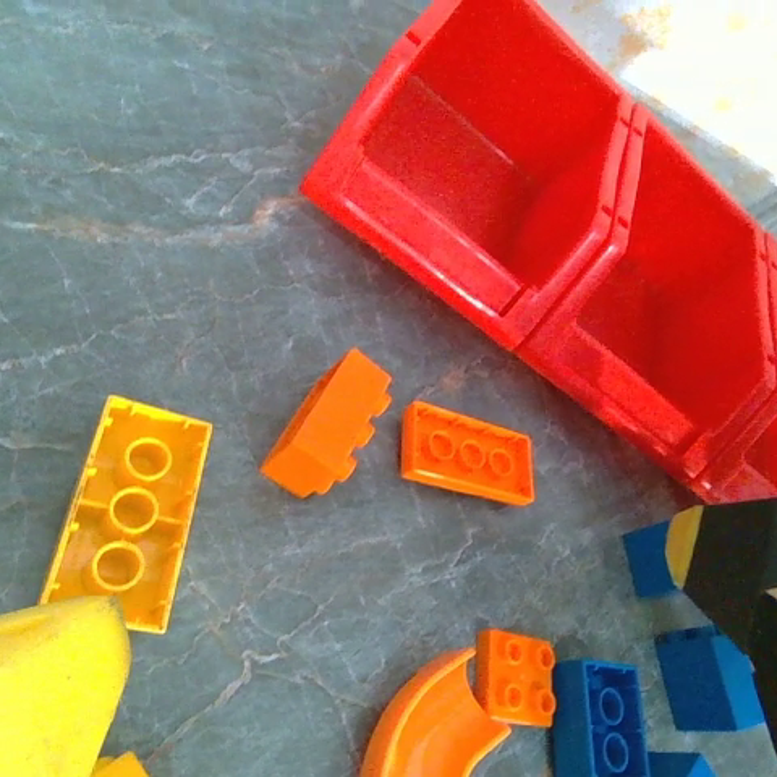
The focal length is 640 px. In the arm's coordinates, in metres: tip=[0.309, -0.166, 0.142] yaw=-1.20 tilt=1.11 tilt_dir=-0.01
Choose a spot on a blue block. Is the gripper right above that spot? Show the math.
Blue block: pixel (598, 721)
Going straight down, the gripper lands at: (175, 692)
Error right in the picture ≈ 0.156 m
Error up in the picture ≈ -0.004 m
Picture right, in the arm's axes = (cos(yaw), sin(yaw)) = (cos(-1.20), sin(-1.20)) = (0.362, -0.932)
Picture up, in the arm's axes = (-sin(yaw), cos(yaw)) = (0.932, 0.362)
Move = error right × picture right + error up × picture up = 0.156 × (0.362, -0.932) + (-0.004) × (0.932, 0.362) = (0.053, -0.147) m
Target = tip + move = (0.309, -0.166) + (0.053, -0.147) = (0.362, -0.313) m
Length of the move = √(0.053² + (-0.147)²) = 0.156 m
Lined up (within 0.02 m)? 0.156 ≥ 0.02, so no
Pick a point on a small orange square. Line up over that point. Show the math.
Small orange square: pixel (515, 662)
Going straight down, the gripper lands at: (175, 692)
Error right in the picture ≈ 0.120 m
Error up in the picture ≈ 0.016 m
Picture right, in the arm's axes = (cos(yaw), sin(yaw)) = (cos(-1.20), sin(-1.20)) = (0.362, -0.932)
Picture up, in the arm's axes = (-sin(yaw), cos(yaw)) = (0.932, 0.362)
Move = error right × picture right + error up × picture up = 0.120 × (0.362, -0.932) + 0.016 × (0.932, 0.362) = (0.058, -0.106) m
Target = tip + move = (0.309, -0.166) + (0.058, -0.106) = (0.367, -0.272) m
Length of the move = √(0.058² + (-0.106)²) = 0.121 m
Lined up before moving (within 0.02 m)? 0.121 ≥ 0.02, so no
